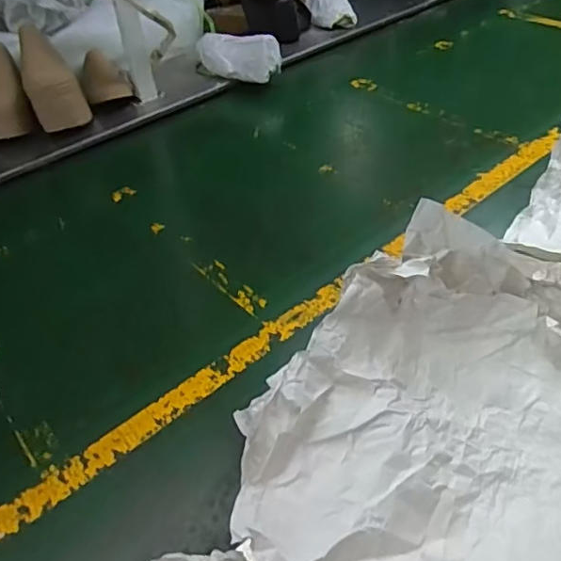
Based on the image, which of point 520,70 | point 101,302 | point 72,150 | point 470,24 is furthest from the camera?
point 470,24

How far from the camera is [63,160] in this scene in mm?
1009

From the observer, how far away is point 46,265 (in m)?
0.777

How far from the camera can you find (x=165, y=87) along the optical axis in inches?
44.67

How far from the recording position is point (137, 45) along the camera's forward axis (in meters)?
1.038

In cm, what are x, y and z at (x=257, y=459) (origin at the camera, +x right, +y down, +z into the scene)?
(-1.9, 15.0, 45.2)

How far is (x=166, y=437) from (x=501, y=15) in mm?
1399

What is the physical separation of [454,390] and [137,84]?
88.3 cm

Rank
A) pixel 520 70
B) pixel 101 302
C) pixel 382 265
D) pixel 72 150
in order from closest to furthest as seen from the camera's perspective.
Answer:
pixel 382 265 → pixel 101 302 → pixel 72 150 → pixel 520 70

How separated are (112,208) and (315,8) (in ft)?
2.545

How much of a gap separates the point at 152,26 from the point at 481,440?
0.967 metres

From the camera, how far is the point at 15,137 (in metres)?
1.036

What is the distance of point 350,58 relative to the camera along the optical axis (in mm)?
1311

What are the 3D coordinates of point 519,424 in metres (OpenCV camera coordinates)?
(0.215, 0.129, 0.487)

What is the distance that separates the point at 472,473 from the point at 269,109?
900 mm

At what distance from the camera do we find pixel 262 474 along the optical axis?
0.443 meters

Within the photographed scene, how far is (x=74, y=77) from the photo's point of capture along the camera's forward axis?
1.046 m

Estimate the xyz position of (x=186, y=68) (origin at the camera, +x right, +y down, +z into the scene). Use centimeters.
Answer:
(-20.6, -46.7, 118.0)

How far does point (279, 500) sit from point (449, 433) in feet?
0.526

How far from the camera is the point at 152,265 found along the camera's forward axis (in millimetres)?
1040

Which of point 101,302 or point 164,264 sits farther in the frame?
point 164,264

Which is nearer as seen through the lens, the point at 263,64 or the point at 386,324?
the point at 386,324
